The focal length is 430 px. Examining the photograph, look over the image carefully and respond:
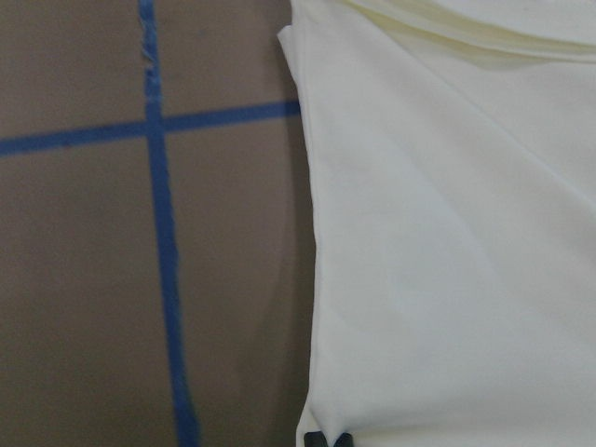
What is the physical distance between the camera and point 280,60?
10.07 inches

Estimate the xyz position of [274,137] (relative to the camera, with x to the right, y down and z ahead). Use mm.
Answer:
(-14, -50, 246)

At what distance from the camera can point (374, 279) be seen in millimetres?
210

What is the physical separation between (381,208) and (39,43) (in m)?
0.225

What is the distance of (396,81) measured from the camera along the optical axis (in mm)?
247

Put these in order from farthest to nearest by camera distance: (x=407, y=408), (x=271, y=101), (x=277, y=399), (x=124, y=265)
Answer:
(x=271, y=101) → (x=124, y=265) → (x=277, y=399) → (x=407, y=408)

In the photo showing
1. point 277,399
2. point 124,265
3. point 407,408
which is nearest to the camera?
point 407,408

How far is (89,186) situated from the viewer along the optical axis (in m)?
0.240

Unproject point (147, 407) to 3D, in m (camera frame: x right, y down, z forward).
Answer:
(-0.073, 0.088, 0.209)

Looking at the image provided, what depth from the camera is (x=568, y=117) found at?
0.825 feet

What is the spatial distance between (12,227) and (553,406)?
287 millimetres

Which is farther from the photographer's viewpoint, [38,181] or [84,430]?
[38,181]

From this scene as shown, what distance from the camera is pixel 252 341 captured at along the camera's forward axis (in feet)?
0.706

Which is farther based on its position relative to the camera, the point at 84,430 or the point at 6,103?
the point at 6,103

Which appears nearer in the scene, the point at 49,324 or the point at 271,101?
the point at 49,324

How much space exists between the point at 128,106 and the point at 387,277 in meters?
0.174

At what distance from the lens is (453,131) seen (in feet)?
0.793

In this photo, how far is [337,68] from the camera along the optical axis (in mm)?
248

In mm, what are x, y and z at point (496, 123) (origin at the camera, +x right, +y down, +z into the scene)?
(113, -58, 246)

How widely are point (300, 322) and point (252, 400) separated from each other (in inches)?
1.69

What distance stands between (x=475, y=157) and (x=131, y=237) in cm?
19.2

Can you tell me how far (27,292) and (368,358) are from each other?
17.8cm

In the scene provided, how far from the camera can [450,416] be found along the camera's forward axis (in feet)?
0.630
